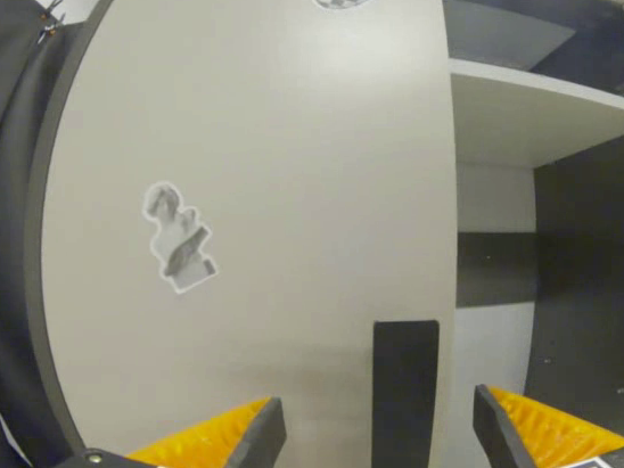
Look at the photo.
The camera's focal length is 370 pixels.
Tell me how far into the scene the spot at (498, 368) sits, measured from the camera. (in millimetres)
501 mm.
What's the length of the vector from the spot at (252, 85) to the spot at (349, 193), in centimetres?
9.9 cm.
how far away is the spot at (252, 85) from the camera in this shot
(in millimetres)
211 mm.
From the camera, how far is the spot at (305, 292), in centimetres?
20.3 cm.
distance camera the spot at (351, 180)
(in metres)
0.207 m.
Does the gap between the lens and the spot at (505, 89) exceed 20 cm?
Yes.
